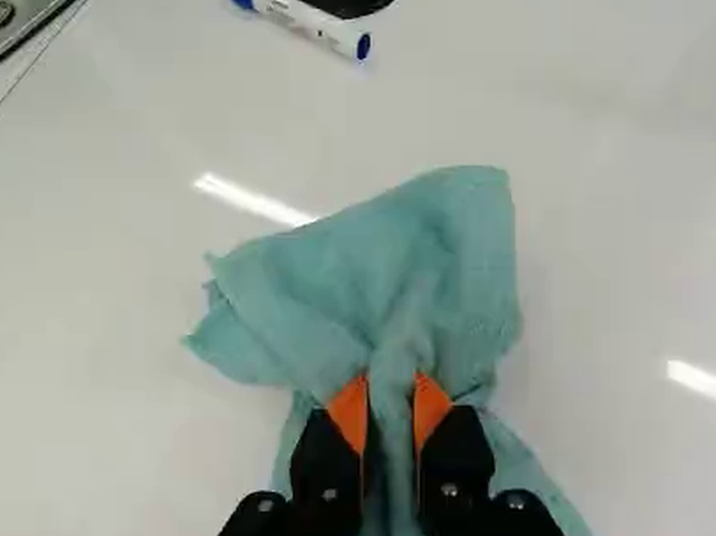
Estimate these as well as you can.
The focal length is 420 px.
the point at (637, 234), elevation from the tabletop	0.0 cm
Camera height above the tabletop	21.6 cm
